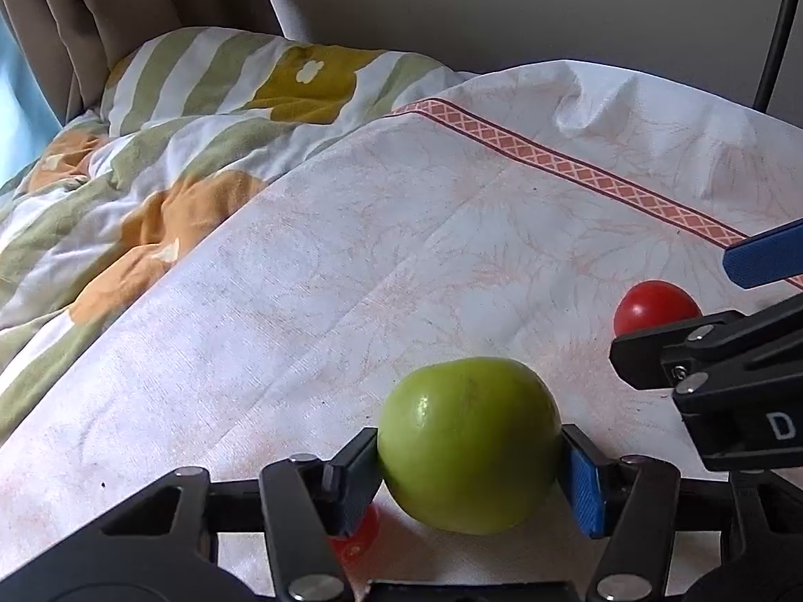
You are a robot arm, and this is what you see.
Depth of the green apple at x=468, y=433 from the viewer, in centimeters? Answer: The camera is 11.9 cm from the green apple at x=468, y=433.
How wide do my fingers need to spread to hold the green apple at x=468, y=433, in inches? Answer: It measures about 1.8 in.
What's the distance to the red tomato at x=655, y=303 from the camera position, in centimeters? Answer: Approximately 17.1 cm.
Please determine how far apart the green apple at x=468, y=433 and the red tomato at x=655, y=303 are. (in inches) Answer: approx 3.4 in
